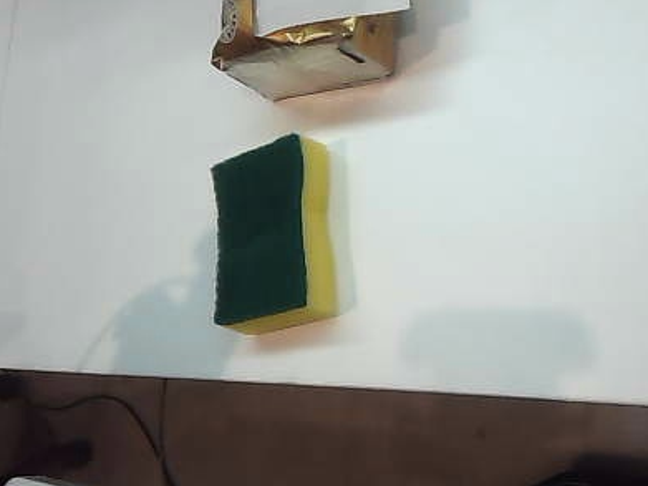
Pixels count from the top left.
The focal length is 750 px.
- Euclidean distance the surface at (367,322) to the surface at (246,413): 1190 mm
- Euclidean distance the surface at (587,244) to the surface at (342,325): 148 mm
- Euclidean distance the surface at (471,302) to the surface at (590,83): 120 mm
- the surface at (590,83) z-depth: 351 mm
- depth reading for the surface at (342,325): 424 mm
